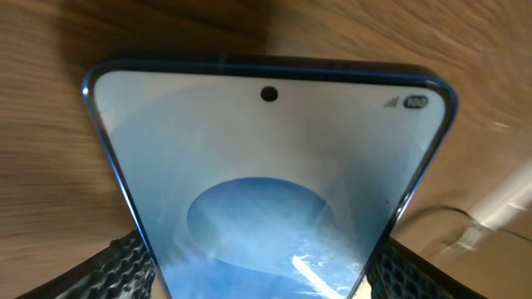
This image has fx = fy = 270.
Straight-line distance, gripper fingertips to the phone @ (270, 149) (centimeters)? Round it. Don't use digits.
five centimetres

